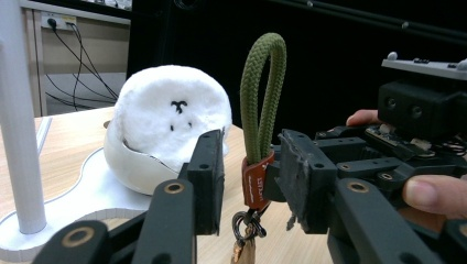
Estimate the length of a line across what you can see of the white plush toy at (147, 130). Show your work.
True size ~ 16.5 cm
Edges: (105, 154), (223, 90)
Size in the image = sqrt((223 - 105)**2 + (154 - 90)**2) = 134 px
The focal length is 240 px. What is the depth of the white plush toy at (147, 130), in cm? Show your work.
Distance = focal length * true size / size in the image = 240 * 16.5 / 134 = 29.6 cm
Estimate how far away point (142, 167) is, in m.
0.258
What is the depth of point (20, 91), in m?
0.170
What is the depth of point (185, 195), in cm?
6.7
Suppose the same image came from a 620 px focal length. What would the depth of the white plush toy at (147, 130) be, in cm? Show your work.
Distance = focal length * true size / size in the image = 620 * 16.5 / 134 = 76.3 cm
